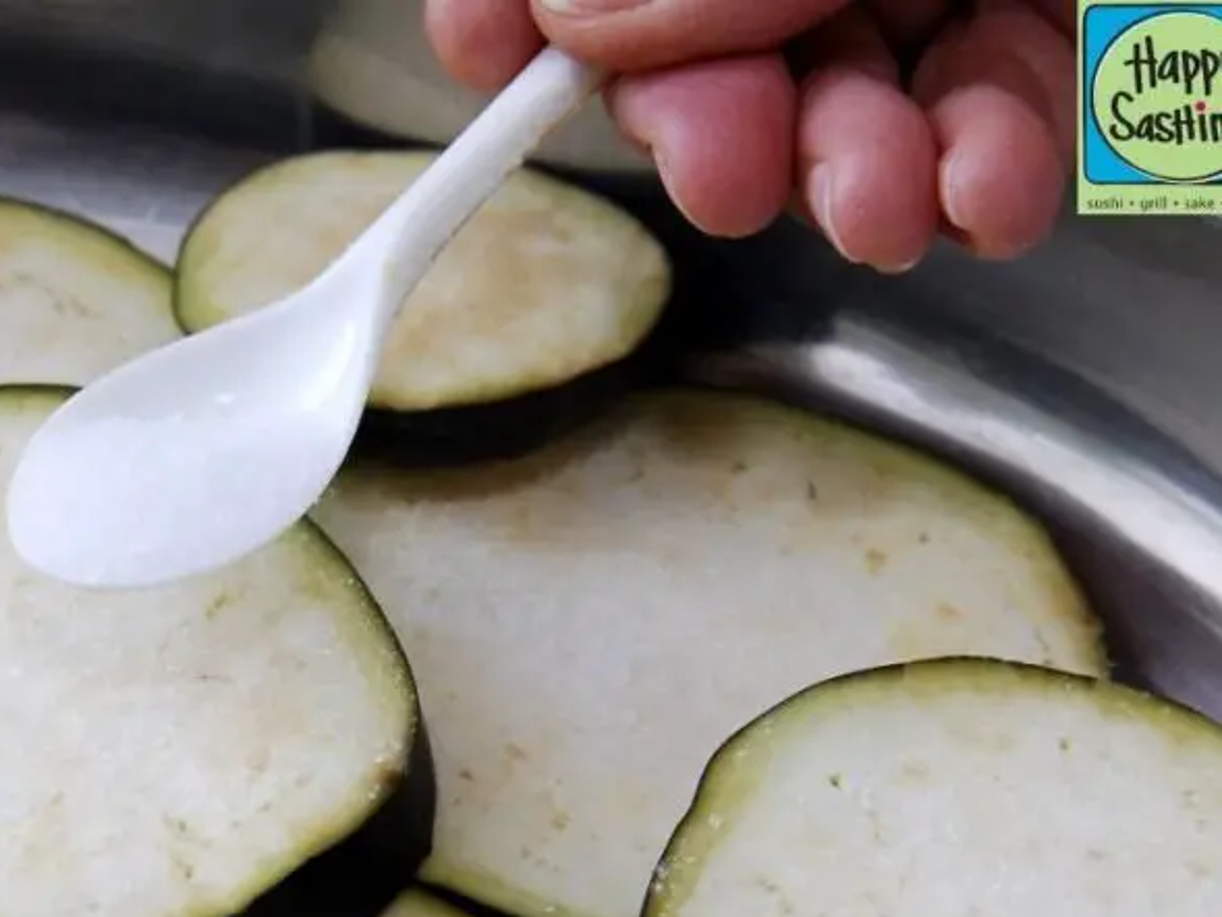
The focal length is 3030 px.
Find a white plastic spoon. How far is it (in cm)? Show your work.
Pixel: (256, 386)
Endpoints: (48, 573), (592, 79)
Span in pixels = sqrt((592 - 48)**2 + (573 - 79)**2) = 735 px
True span ~ 7.1 cm
Distance from the camera = focal length * true span / span in pixels = 3030 * 7.1 / 735 = 29.3 cm
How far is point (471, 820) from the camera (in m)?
0.30
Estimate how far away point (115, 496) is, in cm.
28.9
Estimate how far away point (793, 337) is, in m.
0.36
